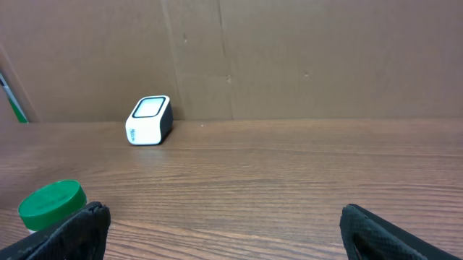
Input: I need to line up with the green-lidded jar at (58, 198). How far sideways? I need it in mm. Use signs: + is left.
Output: 209
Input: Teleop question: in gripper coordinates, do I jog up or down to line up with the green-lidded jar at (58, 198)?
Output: down
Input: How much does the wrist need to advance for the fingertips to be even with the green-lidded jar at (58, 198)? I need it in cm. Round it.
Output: 15
